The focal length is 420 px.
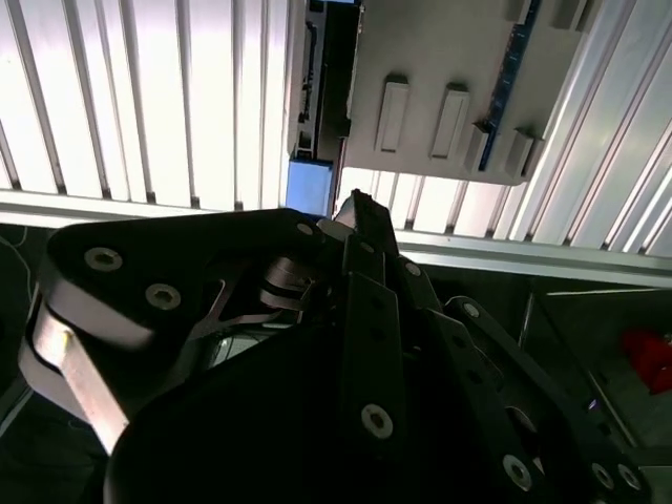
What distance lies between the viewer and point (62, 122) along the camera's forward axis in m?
0.338

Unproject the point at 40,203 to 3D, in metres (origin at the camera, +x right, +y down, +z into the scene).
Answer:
(-0.272, -0.043, 0.379)

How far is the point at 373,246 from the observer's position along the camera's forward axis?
0.124m

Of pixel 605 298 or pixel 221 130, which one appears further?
pixel 605 298

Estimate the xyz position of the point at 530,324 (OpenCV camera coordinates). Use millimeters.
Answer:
(650, 250, 1370)

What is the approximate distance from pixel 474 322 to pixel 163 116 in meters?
0.313

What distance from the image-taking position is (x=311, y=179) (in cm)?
19.7

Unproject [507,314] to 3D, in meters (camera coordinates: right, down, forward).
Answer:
(0.616, 0.232, 1.474)

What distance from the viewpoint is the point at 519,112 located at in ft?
1.067

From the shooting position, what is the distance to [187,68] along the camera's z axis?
0.317m

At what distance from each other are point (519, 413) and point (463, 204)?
11.95 inches

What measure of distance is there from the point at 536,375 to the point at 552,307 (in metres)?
1.371

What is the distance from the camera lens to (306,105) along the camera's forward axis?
18.3cm

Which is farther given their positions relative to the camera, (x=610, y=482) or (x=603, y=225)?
(x=603, y=225)

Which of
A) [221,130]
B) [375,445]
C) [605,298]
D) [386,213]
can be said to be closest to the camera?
[375,445]

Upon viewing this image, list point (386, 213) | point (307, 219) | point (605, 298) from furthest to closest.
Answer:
point (605, 298), point (386, 213), point (307, 219)

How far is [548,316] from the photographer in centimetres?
121.6

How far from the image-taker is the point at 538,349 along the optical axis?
4.714ft

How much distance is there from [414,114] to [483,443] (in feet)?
0.965

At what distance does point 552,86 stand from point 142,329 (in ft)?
1.133

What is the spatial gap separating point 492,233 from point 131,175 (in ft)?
1.103

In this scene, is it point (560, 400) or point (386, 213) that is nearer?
point (560, 400)

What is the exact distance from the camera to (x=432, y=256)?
0.409m
